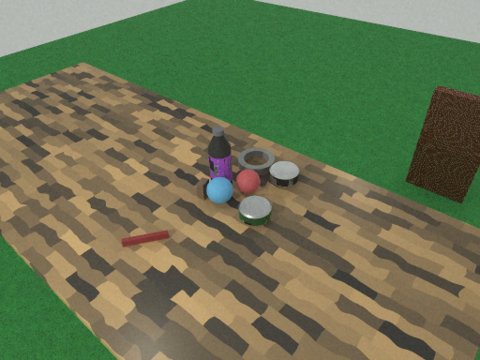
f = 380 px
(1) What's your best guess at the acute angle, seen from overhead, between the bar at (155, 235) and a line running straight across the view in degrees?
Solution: about 13°
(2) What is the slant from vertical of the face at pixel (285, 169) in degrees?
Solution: about 90°
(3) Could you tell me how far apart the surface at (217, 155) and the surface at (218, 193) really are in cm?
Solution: about 10 centimeters
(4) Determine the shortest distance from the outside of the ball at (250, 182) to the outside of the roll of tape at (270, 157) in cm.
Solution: about 4 centimeters
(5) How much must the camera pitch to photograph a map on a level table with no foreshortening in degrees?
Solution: about 51°
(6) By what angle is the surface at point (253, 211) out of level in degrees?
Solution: about 1°
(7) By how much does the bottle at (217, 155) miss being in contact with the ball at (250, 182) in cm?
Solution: about 2 centimeters
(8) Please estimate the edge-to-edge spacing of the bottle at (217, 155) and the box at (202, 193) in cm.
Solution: about 2 centimeters
